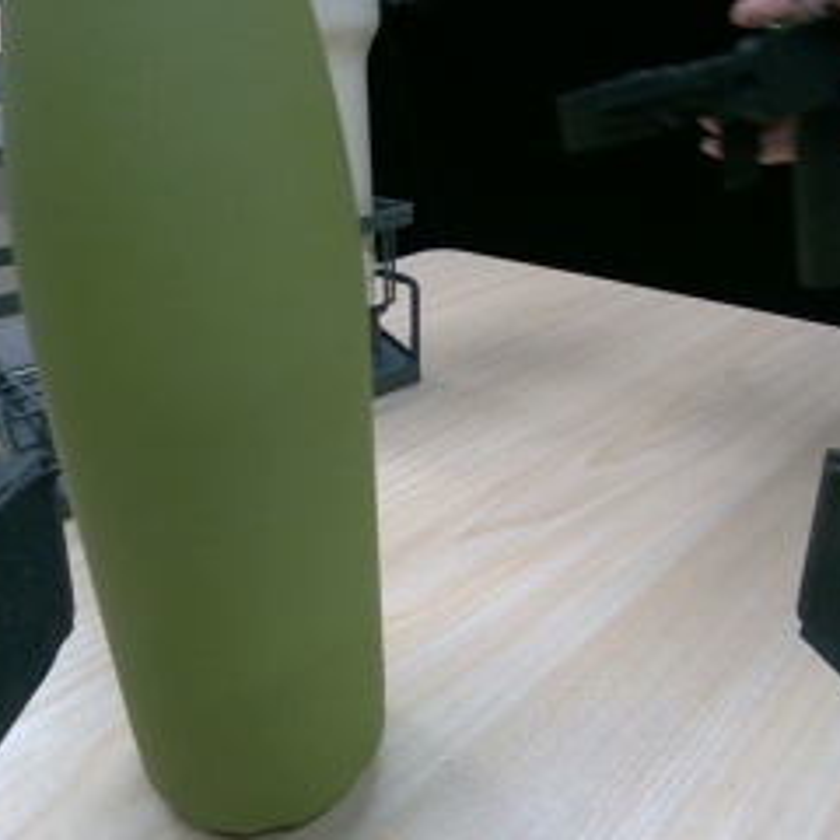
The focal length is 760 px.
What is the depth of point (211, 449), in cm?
14.6
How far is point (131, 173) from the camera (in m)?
0.12
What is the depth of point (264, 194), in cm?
13.1
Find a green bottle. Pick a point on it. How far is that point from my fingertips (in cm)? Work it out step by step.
Where the fingertips would meet: at (439, 470), depth: about 11.4 cm
Green bottle: at (176, 162), depth: about 12.4 cm
Forward = object depth - fingertip depth = 12.4 - 11.4 = 1.0 cm
Right of the fingertips: about -4.2 cm
Down from the fingertips: about -5.0 cm
Distance = sqrt(forward^2 + right^2 + down^2) = sqrt(1.0^2 + (-4.2)^2 + (-5.0)^2) = 6.6 cm
